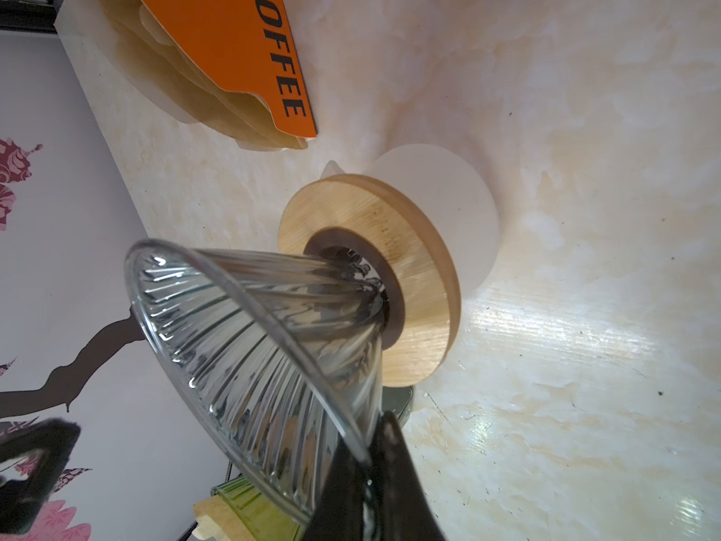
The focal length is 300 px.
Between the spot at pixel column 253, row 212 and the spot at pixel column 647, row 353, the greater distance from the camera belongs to the spot at pixel column 253, row 212.
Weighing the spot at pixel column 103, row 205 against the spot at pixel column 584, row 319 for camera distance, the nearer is the spot at pixel column 584, row 319.
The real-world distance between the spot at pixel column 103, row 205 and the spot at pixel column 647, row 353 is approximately 797 millimeters.
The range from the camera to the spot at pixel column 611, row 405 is 188 millimeters.
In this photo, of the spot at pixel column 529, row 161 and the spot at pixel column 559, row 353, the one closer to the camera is the spot at pixel column 529, row 161.
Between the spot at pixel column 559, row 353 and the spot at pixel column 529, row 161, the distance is 118 millimeters.
